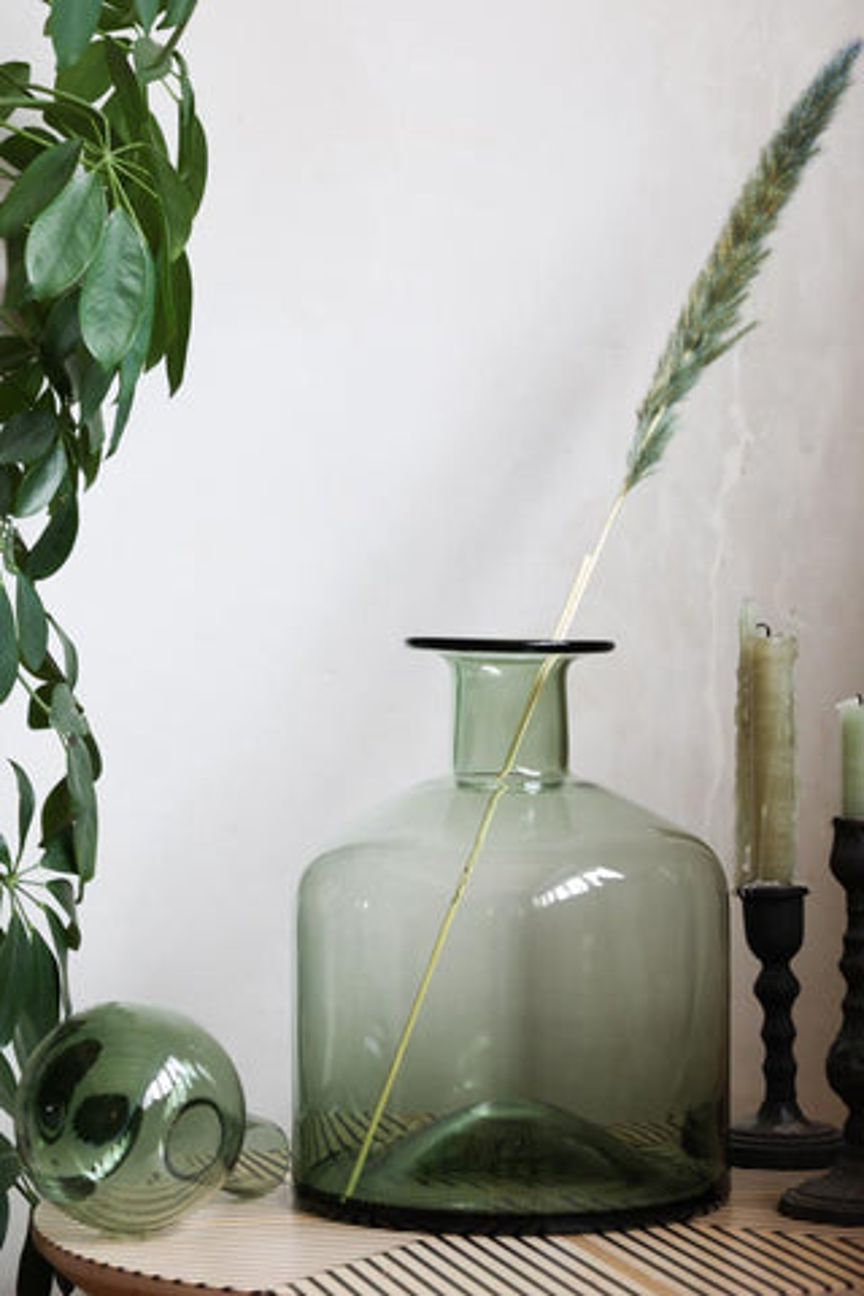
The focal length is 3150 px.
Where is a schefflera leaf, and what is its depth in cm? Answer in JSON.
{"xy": [114, 292], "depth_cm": 140.5}
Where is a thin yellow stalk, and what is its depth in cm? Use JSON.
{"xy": [484, 832], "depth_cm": 150.6}
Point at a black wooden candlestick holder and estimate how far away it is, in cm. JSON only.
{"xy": [778, 1035], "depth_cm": 159.5}
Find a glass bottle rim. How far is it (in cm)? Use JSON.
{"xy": [508, 646], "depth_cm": 149.3}
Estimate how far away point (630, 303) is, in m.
1.756
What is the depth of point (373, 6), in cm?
171.6
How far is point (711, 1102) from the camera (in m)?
1.516
